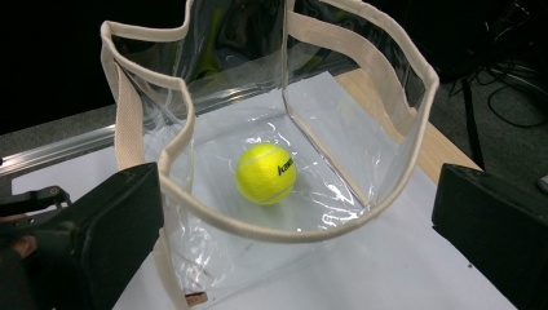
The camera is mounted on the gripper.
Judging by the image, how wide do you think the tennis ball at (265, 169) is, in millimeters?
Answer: 63 mm
